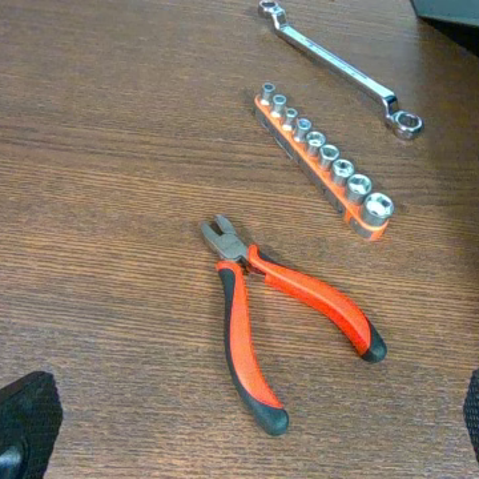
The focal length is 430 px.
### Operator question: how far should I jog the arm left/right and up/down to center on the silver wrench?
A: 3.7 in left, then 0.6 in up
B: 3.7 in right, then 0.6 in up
B

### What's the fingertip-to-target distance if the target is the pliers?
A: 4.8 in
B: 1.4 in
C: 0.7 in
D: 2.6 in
A

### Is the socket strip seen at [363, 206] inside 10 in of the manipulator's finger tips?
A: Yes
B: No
A

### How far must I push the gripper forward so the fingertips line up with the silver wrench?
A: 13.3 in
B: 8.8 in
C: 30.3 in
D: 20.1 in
B

